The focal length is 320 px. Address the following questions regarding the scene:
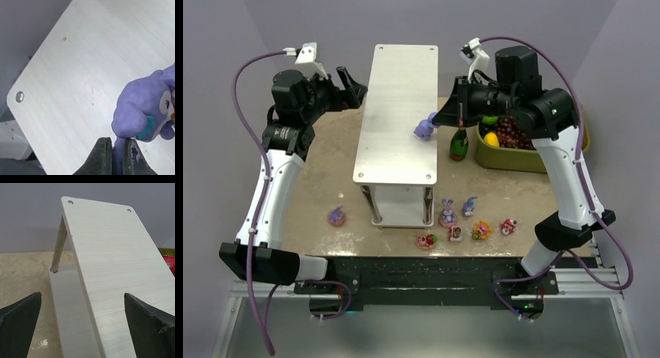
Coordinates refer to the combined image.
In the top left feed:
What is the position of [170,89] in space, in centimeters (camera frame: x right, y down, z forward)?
(4.7, 0.1, 17.9)

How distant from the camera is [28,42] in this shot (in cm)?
87.6

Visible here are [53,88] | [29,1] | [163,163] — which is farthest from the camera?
[29,1]

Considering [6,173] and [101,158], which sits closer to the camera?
[101,158]

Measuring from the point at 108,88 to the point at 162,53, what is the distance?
5.5 centimetres

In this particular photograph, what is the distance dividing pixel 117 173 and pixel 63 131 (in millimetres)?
200

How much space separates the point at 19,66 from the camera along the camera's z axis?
2.983 feet

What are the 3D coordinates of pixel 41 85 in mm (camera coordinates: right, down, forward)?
(-45, -1, 325)

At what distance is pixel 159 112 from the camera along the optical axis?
0.528 feet

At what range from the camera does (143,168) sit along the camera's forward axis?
0.316ft

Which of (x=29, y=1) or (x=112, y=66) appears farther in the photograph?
(x=29, y=1)

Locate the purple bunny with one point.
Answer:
(151, 110)

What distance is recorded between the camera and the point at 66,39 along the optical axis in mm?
316

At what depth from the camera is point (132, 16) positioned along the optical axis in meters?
0.271

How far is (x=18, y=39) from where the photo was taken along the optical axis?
2.802ft

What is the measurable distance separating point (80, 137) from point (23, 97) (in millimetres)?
90

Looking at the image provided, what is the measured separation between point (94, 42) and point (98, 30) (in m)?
0.012

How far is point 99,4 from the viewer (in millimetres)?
297
